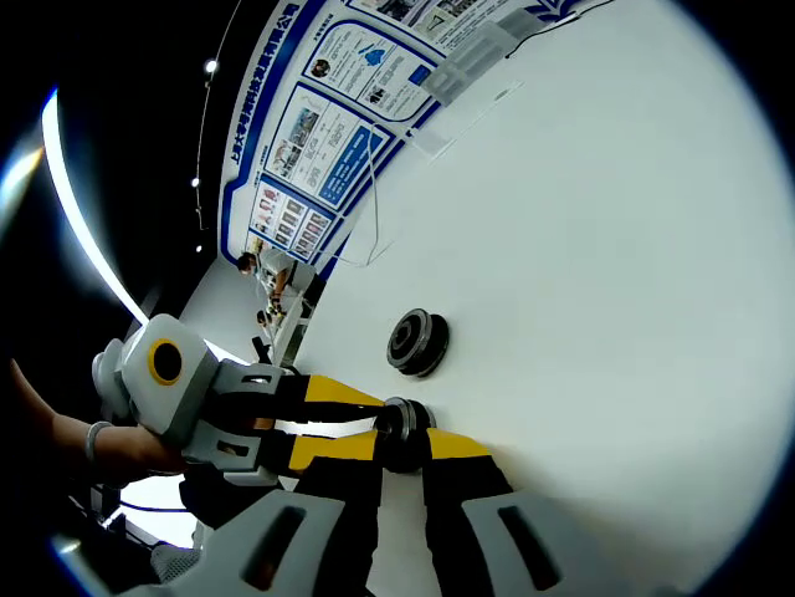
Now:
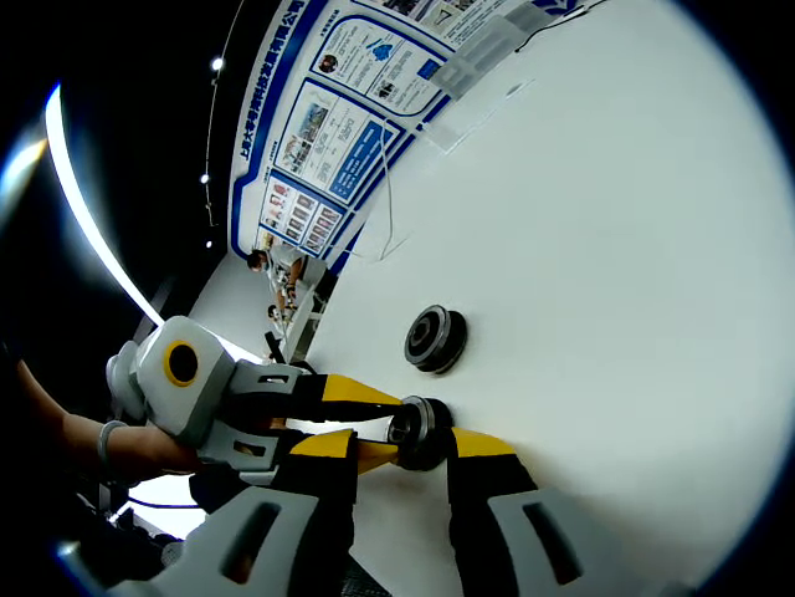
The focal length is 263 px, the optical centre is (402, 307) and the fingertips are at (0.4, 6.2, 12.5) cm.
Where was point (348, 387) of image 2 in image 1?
[331, 388]
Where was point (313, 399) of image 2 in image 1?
[296, 400]
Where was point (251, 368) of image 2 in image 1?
[235, 368]
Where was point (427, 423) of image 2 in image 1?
[409, 424]
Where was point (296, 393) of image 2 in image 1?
[278, 393]
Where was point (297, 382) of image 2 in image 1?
[280, 382]
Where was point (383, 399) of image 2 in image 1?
[365, 401]
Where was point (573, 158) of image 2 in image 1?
[557, 161]
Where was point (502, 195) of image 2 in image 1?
[485, 200]
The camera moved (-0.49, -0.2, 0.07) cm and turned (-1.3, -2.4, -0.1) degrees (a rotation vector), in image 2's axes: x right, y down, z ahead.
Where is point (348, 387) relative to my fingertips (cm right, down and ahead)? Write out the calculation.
Same point in image 1: (331, 388)
Lens distortion: small
With the camera's turn undone = (331, 388) rotated by (1.3, 2.4, 0.1) degrees = (343, 381)
Shift in y = 381 − 387 = -6 px, too small to triangulate
Estimated depth ≈ 14.5 cm
Right of the camera ≈ -3.1 cm
Down from the camera ≈ 4.6 cm
From the fingertips = (right, down, depth) − fingertips = (-3.1, 4.6, 14.5) − (0.4, 6.2, 12.5) = (-3.5, -1.6, 2.0) cm
Between the fingers? no
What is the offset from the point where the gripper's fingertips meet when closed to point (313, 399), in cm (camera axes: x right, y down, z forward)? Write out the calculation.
Same point in image 1: (296, 400)
Lens distortion: small
With the camera's turn undone = (296, 400) rotated by (1.3, 2.4, 0.1) degrees = (309, 392)
Shift in y = 392 − 399 = -7 px, too small to triangulate
Estimated depth ≈ 14.2 cm
Right of the camera ≈ -5.2 cm
Down from the camera ≈ 5.4 cm
From the fingertips = (right, down, depth) − fingertips = (-5.2, 5.4, 14.2) − (0.4, 6.2, 12.5) = (-5.6, -0.8, 1.7) cm
Between the fingers? no
